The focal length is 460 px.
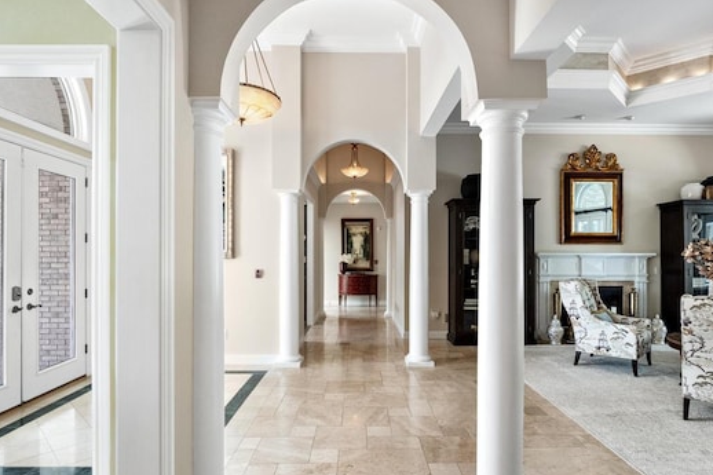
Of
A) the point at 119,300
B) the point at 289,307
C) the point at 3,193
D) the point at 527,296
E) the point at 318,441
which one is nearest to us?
the point at 119,300

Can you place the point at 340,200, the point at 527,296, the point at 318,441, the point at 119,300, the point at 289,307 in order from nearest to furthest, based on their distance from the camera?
the point at 119,300 < the point at 318,441 < the point at 289,307 < the point at 527,296 < the point at 340,200

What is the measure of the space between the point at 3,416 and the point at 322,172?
250 inches

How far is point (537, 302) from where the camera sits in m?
6.50

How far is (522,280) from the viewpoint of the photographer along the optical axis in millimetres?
2360

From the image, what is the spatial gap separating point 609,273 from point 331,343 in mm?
4163

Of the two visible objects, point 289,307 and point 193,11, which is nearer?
point 193,11

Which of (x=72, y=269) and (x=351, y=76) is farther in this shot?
(x=351, y=76)

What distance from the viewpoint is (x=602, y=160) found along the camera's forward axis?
6.63 metres

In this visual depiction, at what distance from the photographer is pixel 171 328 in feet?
6.68

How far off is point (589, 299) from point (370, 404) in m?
2.95

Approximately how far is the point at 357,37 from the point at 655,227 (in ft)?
16.7

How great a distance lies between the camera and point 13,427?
350cm

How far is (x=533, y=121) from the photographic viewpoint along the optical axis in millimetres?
6499

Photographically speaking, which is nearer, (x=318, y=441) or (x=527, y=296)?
(x=318, y=441)

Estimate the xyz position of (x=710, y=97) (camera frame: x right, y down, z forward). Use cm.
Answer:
(418, -165, 531)

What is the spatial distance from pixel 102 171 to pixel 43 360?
2.94 meters

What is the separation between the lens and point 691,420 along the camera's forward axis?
3477 millimetres

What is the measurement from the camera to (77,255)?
4525 millimetres

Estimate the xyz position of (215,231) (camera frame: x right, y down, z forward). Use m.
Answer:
(-0.72, -0.03, 2.38)

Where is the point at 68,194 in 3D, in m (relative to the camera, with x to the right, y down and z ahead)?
(-2.73, -0.40, 4.45)

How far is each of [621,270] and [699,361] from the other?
3.45 metres

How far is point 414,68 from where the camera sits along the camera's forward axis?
17.7ft
